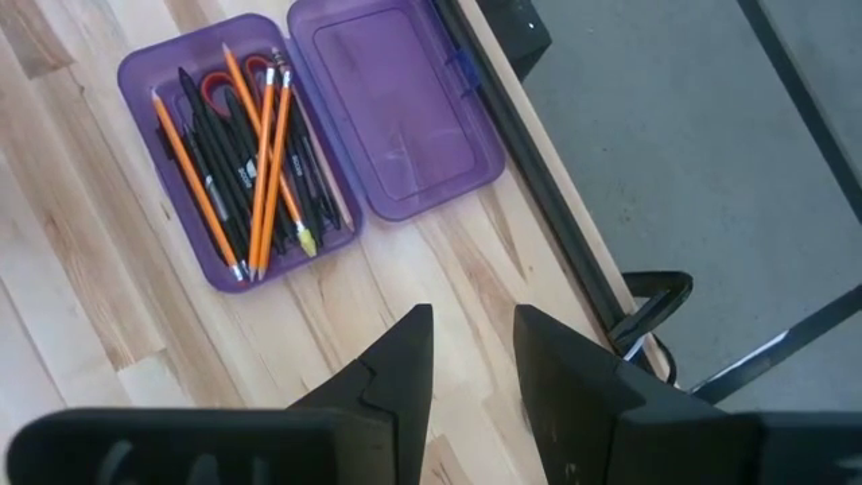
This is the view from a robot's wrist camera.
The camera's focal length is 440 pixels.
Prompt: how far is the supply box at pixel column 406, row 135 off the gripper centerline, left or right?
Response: Left: 4 cm.

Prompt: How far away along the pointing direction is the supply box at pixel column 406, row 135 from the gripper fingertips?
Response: 33 cm.

